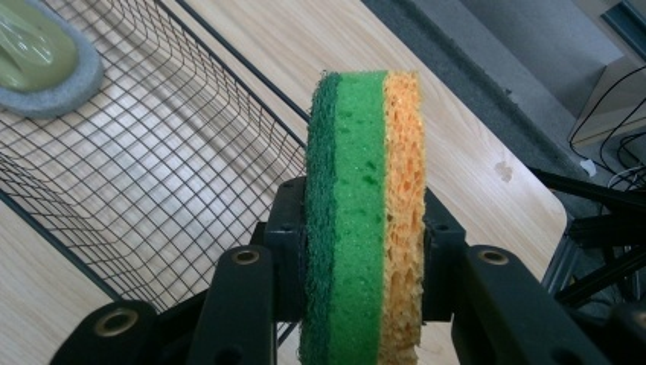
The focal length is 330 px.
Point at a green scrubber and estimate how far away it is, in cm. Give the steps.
Position in the image: (346, 148)
Endpoints: (306, 216), (384, 218)
Size in the image = sqrt((384 - 306)**2 + (218 - 216)**2) = 78 px
Real size ~ 1.8 cm
Distance = focal length * real size / size in the image = 330 * 1.8 / 78 = 7.6 cm
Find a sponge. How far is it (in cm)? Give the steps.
Position in the image: (364, 193)
Endpoints: (307, 216), (421, 219)
Size in the image = sqrt((421 - 307)**2 + (219 - 216)**2) = 114 px
Real size ~ 2.5 cm
Distance = focal length * real size / size in the image = 330 * 2.5 / 114 = 7.2 cm
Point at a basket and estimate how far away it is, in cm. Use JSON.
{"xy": [142, 178], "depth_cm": 26.5}
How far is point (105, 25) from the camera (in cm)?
28.9
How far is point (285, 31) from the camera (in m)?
0.347
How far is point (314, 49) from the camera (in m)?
0.352
